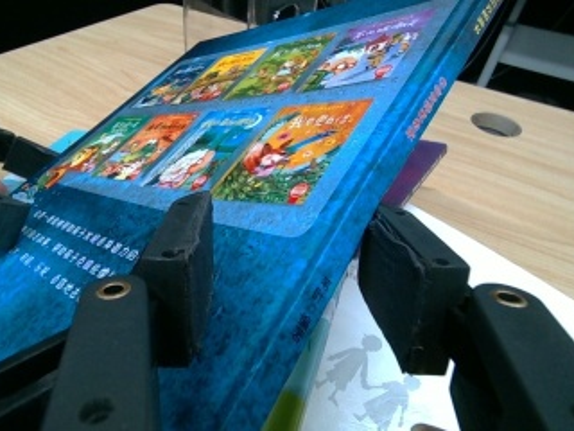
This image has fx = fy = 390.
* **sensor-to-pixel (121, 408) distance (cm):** 4.4
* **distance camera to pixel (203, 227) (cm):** 8.3
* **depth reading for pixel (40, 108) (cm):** 37.5
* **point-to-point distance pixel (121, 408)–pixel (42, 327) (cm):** 8.4
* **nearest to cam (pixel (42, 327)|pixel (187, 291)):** pixel (187, 291)
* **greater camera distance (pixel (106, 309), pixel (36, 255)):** pixel (36, 255)
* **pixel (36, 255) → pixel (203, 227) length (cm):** 11.0
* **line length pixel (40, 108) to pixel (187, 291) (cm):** 40.3
